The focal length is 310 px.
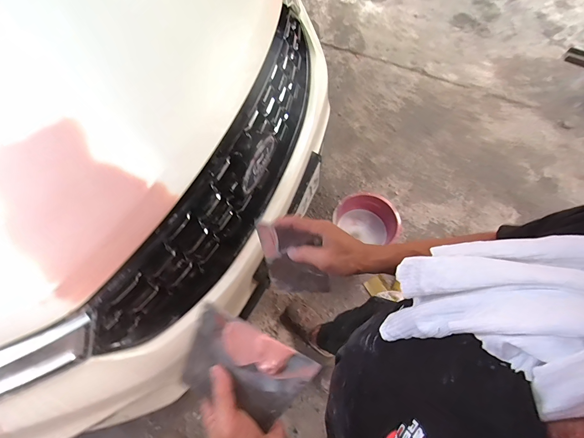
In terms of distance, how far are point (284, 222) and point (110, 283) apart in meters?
0.335

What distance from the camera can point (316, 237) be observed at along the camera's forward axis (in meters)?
0.421

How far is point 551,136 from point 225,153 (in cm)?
215.8

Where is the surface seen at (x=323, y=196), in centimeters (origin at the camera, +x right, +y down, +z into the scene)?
(16.4, -11.5, 162.2)

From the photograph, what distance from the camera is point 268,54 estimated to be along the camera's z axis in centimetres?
74.0

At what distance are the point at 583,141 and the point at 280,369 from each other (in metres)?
2.485

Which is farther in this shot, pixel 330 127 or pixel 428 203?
pixel 330 127

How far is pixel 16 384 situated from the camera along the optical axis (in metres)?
0.494

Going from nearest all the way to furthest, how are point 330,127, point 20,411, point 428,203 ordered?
point 20,411
point 428,203
point 330,127

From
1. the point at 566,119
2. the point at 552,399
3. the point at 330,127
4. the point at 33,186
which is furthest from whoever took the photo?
the point at 566,119

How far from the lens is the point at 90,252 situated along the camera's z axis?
0.485 m

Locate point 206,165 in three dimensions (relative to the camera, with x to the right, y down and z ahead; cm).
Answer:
(-17.2, -10.6, 60.8)

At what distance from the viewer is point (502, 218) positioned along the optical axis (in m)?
1.619

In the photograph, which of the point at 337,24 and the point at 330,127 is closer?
the point at 330,127

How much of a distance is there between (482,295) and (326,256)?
19.8cm

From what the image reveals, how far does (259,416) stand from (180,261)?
1.244 feet

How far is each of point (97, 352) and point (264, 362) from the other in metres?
0.421

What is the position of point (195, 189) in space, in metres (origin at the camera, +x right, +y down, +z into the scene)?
(-0.191, -0.058, 0.597)

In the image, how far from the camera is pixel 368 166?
5.542 ft

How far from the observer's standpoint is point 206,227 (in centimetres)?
65.9

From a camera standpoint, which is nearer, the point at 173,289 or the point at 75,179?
the point at 75,179

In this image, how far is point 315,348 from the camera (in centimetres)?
129.9

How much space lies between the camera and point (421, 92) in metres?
1.957
